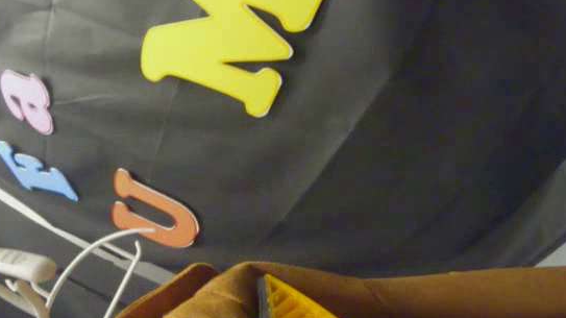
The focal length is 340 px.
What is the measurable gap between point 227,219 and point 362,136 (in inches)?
15.79

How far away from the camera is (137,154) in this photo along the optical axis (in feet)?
2.405

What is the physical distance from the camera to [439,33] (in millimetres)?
518

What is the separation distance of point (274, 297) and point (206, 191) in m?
0.659

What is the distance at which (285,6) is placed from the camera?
0.508 meters

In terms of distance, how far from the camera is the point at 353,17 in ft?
1.674

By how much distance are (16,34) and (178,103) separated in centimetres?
51.7

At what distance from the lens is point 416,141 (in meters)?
0.659

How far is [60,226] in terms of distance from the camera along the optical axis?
100.9cm

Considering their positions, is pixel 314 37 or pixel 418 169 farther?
pixel 418 169

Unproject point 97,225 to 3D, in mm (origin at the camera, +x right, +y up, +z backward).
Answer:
(-593, -254, -941)

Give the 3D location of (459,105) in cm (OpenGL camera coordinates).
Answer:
(36.2, 11.6, -60.5)

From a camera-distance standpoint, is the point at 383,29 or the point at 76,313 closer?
the point at 383,29

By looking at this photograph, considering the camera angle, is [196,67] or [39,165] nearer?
[196,67]

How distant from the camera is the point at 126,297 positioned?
880mm

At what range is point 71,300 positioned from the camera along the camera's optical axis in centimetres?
95.5

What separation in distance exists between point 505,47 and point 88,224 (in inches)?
50.04
